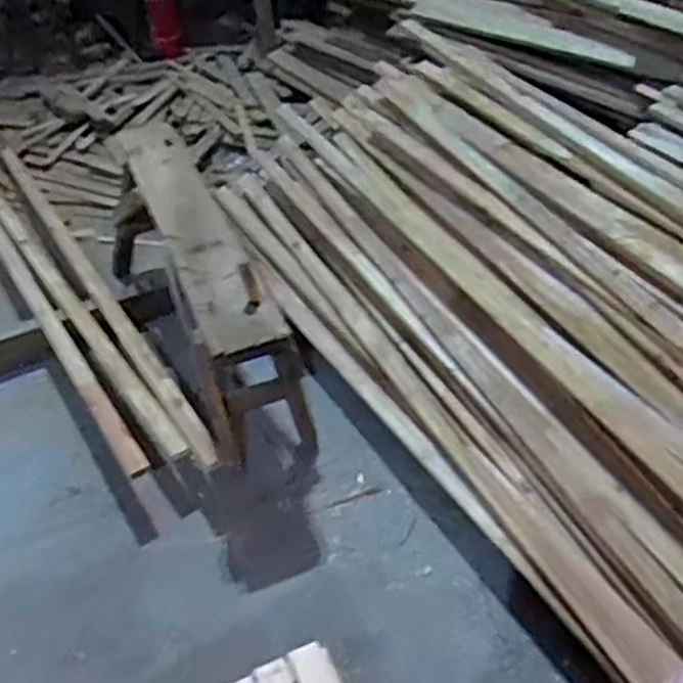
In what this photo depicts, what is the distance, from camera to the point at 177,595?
1.33 m

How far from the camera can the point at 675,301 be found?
1358mm

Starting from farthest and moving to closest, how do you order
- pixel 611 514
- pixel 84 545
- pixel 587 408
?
pixel 84 545
pixel 587 408
pixel 611 514

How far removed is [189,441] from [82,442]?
15.60 inches

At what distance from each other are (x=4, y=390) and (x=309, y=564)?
106.2 cm

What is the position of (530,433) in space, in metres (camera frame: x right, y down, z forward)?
(0.375, 0.182, 1.390)

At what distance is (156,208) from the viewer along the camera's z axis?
5.813 ft

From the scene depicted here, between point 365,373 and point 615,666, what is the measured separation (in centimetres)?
80.6

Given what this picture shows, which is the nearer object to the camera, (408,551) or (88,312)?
(408,551)

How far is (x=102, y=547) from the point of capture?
1509mm

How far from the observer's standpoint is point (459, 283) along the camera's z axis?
5.399ft

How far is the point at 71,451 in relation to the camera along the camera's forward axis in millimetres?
1732

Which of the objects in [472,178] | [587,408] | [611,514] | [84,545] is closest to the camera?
[611,514]

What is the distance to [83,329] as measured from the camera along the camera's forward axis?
187.6 centimetres

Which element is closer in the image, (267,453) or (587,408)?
(587,408)

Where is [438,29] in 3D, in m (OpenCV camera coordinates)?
(0.348, -1.126, 2.521)

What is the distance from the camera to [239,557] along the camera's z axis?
4.651ft

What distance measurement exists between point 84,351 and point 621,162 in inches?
55.88

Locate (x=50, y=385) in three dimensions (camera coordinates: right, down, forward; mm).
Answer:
(-807, 123, 1941)

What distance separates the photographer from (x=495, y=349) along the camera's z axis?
1.55 m

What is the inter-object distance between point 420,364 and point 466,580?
0.48 meters

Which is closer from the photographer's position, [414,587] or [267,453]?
[414,587]

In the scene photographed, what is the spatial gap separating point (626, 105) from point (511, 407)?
3.247 ft
